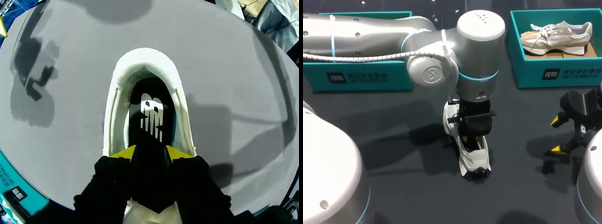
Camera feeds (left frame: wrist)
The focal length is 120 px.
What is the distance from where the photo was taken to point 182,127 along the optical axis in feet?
0.358

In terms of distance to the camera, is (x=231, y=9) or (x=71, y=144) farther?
(x=231, y=9)

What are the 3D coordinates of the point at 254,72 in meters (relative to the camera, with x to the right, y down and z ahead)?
(0.240, -0.085, 0.195)

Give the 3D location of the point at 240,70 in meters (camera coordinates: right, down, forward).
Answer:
(0.189, -0.082, 0.195)

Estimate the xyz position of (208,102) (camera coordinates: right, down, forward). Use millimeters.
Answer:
(101, -15, 194)

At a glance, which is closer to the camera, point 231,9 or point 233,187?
point 233,187

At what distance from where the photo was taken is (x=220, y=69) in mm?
194

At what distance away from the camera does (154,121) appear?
14.0cm

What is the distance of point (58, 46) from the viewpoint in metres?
0.189

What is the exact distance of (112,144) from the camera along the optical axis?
11.1cm

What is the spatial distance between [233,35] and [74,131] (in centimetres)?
39.2

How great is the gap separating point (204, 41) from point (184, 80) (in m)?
0.098

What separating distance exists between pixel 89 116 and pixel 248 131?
308 millimetres

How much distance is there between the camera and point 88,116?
19.2 centimetres

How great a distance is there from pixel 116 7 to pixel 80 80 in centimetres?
17.9

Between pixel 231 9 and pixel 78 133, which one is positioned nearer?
pixel 78 133

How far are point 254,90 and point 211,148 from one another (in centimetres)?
16.4

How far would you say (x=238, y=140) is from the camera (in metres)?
0.195

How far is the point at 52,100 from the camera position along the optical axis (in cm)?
19.0

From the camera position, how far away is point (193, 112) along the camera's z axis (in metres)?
0.194

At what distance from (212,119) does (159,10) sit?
0.788 ft
